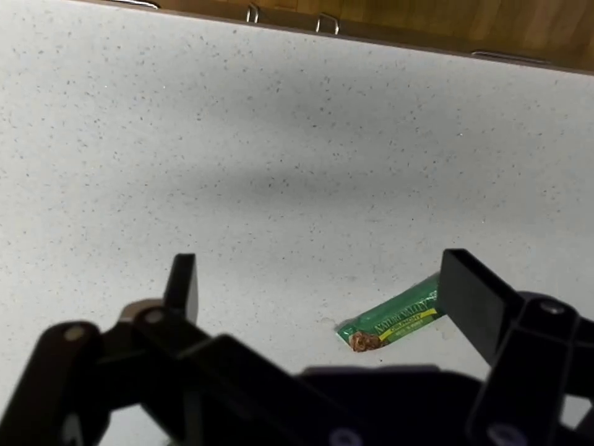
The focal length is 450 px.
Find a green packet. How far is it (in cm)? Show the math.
Position in the image: (409, 310)
Edges: (386, 301), (404, 335)
Size in pixels = √((404 - 386)² + (335 - 301)²) = 38 px
True size ≈ 4.2 cm
Depth = focal length × true size / size in pixels = 450 × 4.2 / 38 = 49.7 cm
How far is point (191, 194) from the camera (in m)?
0.421
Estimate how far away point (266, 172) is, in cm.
41.6
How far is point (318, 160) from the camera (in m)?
0.413
